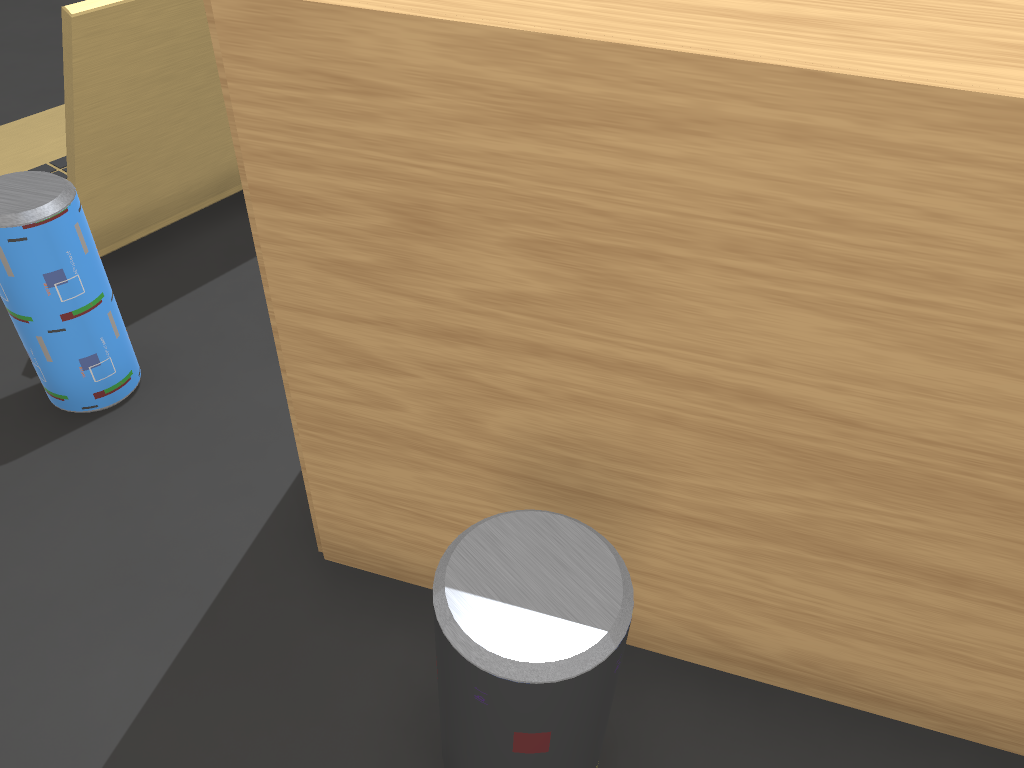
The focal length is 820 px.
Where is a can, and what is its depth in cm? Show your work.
Position in the image: (528, 641)
Edge pixels: (435, 638), (626, 638)
Size in pixels = 626 - 435 = 191 px
Real size ≈ 6.1 cm
Distance from the camera = focal length × real size / size in pixels = 820 × 6.1 / 191 = 26.2 cm
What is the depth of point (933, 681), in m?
0.339
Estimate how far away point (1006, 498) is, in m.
0.269
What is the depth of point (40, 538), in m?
0.422
